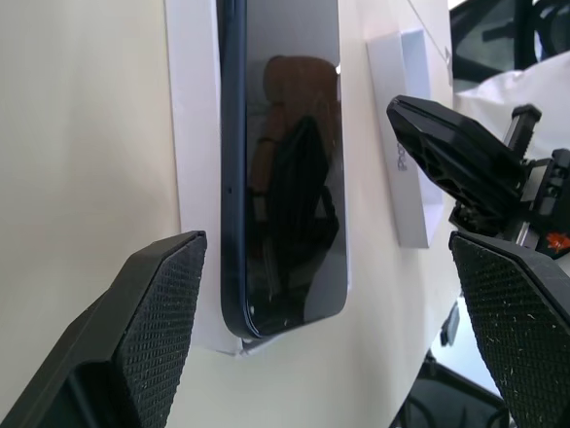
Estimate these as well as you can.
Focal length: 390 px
How far does the camera sit from the shallow white cardboard box near 189,123? No need to be exact. Spell it out.
twelve centimetres
How far does the camera sit from point 451,156? No need to be exact. Spell it out.
seventeen centimetres
How far does the camera sit from point 493,326? No need to be exact. Spell it out.
eight centimetres
How far does the camera sit from point 127,16? No need to be exact. Spell it out.
eleven centimetres
